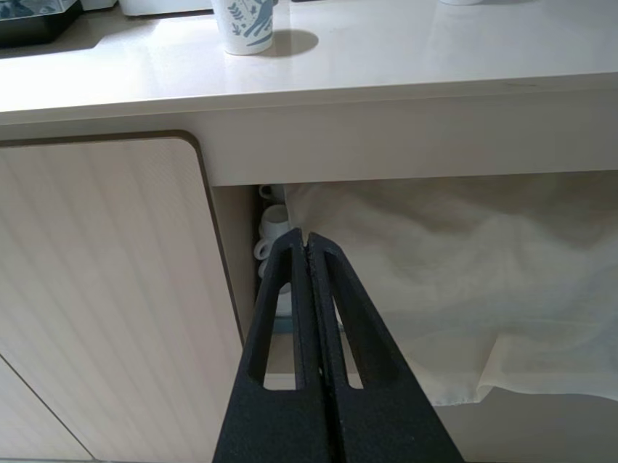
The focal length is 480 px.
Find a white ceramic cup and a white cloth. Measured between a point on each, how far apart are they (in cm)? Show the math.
White ceramic cup: pixel (236, 27), depth ≈ 47.1 cm
White cloth: pixel (545, 276), depth ≈ 70.4 cm
Offset across the image ≈ 51.5 cm
Depth offset = 70.4 − 47.1 = 23.3 cm
Total distance = √(offset across the image² + depth offset²) = √(51.5² + 23.3²) = 56.5 cm
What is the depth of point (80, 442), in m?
1.024
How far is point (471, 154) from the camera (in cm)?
47.0
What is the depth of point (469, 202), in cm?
71.8
